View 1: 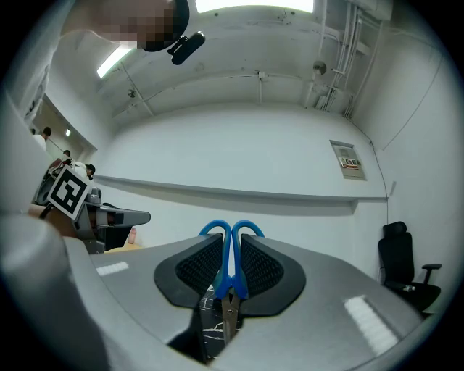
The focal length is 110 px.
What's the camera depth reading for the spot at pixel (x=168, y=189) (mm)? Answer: approximately 1212 mm
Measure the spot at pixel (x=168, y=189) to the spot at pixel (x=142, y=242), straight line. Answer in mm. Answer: approximately 703 mm
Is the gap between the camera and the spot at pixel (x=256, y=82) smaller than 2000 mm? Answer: yes
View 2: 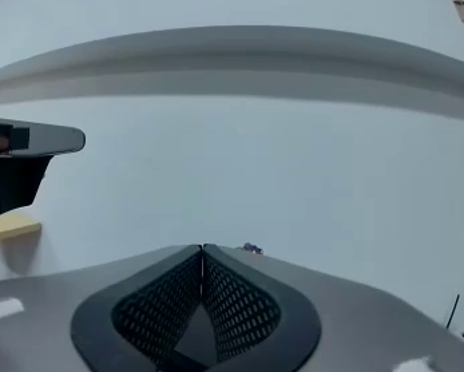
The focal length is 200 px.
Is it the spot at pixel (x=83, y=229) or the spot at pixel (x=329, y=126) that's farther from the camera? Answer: the spot at pixel (x=83, y=229)
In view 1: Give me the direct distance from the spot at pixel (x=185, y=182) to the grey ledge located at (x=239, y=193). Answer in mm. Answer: approximately 536 mm
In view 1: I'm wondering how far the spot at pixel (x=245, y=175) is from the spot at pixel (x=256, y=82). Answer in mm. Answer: approximately 1483 mm
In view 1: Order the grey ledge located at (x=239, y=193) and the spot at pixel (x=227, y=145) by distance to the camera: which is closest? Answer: the grey ledge located at (x=239, y=193)
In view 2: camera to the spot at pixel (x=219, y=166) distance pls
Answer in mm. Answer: approximately 670 mm
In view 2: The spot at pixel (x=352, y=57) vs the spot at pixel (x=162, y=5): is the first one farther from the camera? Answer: yes
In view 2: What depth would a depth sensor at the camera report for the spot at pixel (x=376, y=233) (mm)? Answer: approximately 654 mm
